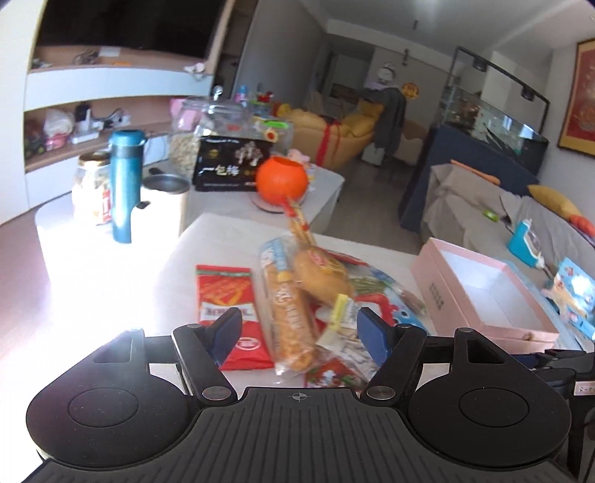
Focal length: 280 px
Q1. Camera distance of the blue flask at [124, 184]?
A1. 16.5 inches

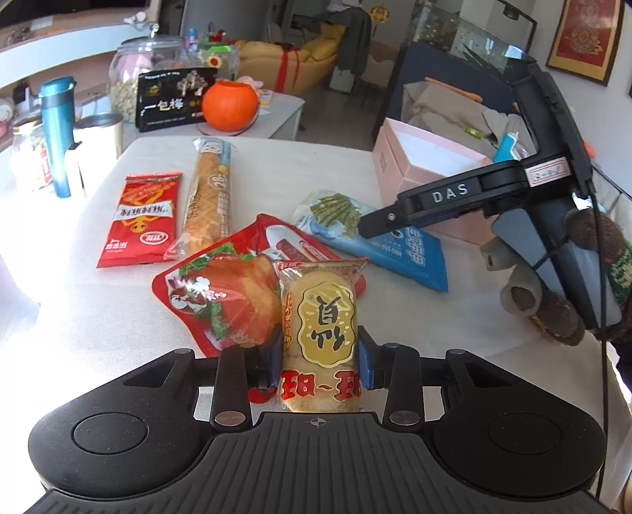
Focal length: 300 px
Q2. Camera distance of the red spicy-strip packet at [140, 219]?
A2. 8.3 inches

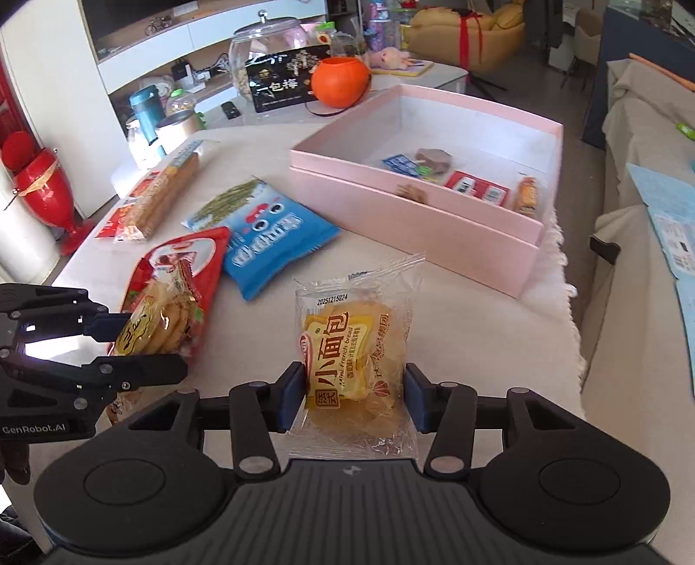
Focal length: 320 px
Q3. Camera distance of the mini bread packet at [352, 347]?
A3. 4.8 inches

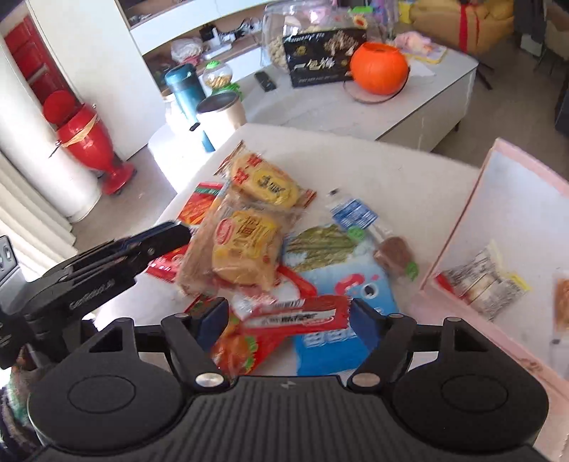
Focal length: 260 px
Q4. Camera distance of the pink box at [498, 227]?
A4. 8.6 inches

